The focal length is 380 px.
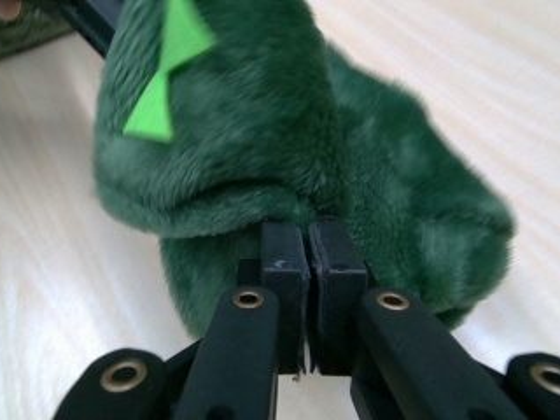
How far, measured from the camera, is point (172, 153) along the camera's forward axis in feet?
0.294

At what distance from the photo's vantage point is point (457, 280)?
0.339 feet

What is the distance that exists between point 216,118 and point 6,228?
0.177 metres

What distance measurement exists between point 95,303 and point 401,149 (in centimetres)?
15.2

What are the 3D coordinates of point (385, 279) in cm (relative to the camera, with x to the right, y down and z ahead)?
(2.9, 1.9, 10.6)

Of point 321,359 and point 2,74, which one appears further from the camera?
point 2,74

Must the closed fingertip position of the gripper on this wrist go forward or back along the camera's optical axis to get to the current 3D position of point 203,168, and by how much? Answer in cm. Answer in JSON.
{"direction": "back", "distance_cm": 2.4}

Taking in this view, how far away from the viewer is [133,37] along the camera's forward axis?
9.1 cm

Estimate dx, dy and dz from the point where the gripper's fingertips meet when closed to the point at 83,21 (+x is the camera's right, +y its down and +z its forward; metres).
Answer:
(-0.073, -0.074, 0.019)

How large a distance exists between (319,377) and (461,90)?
195 millimetres

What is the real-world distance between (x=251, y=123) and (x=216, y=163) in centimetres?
1.2

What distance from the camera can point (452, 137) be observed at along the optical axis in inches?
8.82

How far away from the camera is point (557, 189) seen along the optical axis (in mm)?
204

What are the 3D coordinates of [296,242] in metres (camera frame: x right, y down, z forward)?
(0.004, 0.007, 0.086)

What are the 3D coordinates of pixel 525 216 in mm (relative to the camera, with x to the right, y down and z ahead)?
(123, 3, 197)

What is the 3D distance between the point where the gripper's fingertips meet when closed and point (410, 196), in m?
0.037

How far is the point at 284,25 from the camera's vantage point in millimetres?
92

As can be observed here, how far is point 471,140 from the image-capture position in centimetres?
22.2

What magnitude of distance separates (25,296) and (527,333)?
231 mm

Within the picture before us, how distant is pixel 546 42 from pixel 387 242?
251 mm

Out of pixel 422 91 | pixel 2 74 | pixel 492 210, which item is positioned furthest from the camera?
pixel 2 74

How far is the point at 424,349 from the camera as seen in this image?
0.058 m

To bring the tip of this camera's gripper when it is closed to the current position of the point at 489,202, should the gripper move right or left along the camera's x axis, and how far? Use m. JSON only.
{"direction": "right", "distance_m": 0.056}

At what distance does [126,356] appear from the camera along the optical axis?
5.8cm

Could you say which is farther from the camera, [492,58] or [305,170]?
[492,58]

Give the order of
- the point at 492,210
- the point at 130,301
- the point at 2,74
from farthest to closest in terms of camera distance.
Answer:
the point at 2,74
the point at 130,301
the point at 492,210

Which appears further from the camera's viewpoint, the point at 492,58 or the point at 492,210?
the point at 492,58
